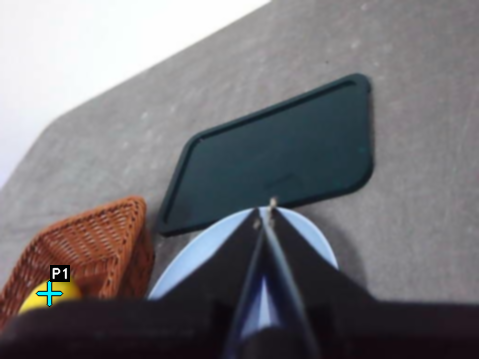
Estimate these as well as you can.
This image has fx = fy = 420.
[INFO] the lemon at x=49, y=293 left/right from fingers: 0.225 metres to the left.
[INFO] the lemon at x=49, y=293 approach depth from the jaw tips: 0.249 metres.
